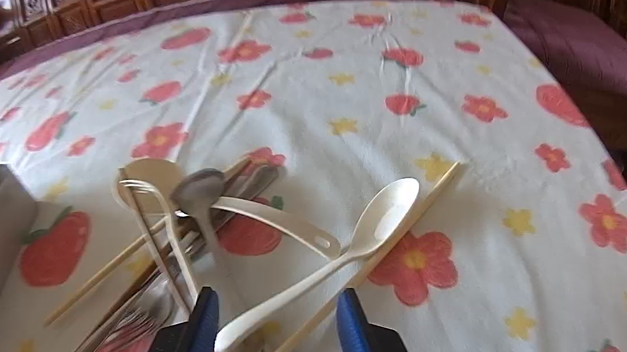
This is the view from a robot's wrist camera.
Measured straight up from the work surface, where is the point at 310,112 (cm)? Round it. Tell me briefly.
Its height is 0 cm.

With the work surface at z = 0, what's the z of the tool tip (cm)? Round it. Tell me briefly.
The tips are 6 cm up.

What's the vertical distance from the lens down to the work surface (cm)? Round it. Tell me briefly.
It's 18 cm up.

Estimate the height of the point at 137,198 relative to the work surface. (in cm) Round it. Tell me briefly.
It's 2 cm up.

